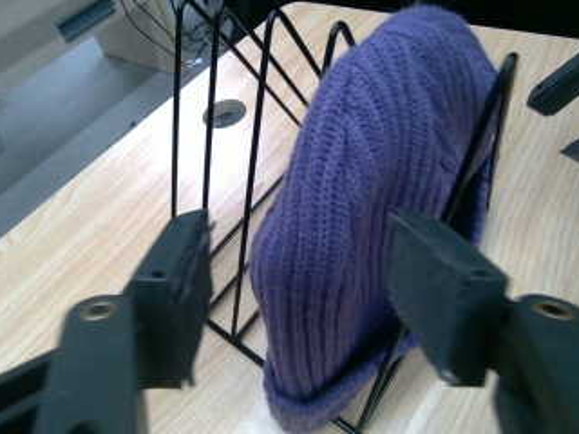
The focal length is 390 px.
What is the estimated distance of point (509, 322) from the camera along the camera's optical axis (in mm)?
70

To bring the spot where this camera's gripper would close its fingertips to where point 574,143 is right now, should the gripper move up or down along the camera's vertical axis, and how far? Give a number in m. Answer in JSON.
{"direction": "up", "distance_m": 0.049}

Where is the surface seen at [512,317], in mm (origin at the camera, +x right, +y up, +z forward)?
(37, -17, 69)

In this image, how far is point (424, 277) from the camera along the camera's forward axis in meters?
0.09

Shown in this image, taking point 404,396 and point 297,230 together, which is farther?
point 404,396

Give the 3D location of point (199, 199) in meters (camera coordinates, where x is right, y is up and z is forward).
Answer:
(-0.082, 0.016, 0.352)

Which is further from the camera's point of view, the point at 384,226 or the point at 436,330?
the point at 384,226

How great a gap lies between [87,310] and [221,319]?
0.722 ft

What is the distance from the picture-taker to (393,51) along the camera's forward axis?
0.14m

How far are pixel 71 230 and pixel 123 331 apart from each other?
339mm

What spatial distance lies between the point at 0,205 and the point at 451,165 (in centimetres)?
148.1

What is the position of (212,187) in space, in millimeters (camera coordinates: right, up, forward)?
(-72, 28, 361)

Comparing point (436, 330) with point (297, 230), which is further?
point (297, 230)

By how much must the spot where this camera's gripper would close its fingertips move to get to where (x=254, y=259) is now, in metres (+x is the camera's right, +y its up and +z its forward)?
(-0.015, -0.008, 0.034)

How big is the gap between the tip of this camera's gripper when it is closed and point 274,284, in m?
0.03

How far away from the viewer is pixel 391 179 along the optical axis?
144mm

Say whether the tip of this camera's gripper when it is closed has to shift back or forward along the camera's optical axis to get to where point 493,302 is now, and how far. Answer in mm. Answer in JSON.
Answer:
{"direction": "back", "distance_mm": 42}

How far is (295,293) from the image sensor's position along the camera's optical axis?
141mm

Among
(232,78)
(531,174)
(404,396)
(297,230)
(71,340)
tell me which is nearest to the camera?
(71,340)

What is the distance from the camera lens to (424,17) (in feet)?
0.51

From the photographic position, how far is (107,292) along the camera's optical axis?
0.999 ft

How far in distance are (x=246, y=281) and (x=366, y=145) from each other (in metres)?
0.19

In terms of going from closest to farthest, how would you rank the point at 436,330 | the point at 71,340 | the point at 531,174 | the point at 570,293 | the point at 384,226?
the point at 71,340 < the point at 436,330 < the point at 384,226 < the point at 570,293 < the point at 531,174

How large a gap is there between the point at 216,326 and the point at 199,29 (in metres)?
1.78

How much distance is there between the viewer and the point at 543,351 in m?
0.06

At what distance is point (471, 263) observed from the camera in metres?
0.07

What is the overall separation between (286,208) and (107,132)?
1.45m
